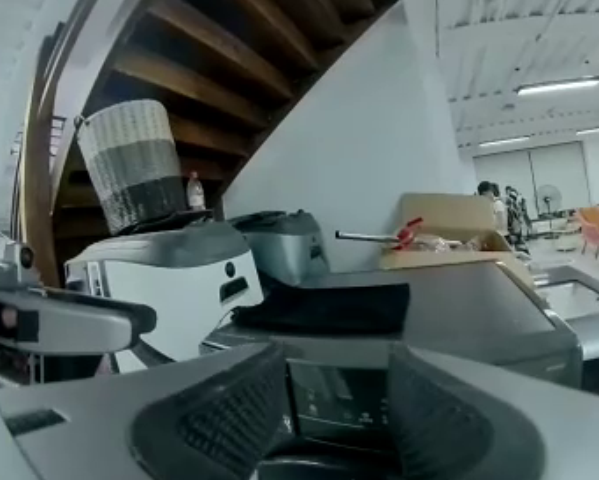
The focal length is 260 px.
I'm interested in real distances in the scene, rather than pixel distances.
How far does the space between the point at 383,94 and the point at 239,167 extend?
122.9 cm

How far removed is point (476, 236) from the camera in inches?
51.28

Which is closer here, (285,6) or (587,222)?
(285,6)

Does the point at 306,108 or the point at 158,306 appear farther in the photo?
the point at 306,108

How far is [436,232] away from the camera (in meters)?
1.413

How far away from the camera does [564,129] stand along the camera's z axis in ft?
10.380

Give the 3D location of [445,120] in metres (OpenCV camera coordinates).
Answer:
(1.180, -0.981, 1.838)

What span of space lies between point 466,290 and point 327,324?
0.978 feet

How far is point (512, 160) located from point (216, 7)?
5558 mm

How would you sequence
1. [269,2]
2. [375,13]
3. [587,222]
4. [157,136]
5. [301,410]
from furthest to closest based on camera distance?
[587,222] → [375,13] → [269,2] → [157,136] → [301,410]

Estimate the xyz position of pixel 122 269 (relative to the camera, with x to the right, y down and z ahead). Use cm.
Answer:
(-52.5, 9.3, 73.2)

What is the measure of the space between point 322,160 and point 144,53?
1.251 metres

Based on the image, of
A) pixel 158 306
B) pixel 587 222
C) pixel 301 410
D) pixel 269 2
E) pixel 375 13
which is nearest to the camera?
pixel 301 410

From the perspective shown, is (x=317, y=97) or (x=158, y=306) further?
(x=317, y=97)

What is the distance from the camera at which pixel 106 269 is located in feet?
2.474

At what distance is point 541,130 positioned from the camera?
11.093 ft

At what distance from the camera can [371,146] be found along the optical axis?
5.540 ft

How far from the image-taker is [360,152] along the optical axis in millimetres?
1719

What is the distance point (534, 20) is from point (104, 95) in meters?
3.315

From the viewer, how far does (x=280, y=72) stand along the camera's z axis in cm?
161.3

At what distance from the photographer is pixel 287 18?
1.266m

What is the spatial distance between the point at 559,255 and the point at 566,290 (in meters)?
4.251

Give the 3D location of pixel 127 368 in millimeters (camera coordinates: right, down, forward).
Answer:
(-545, 402, 744)
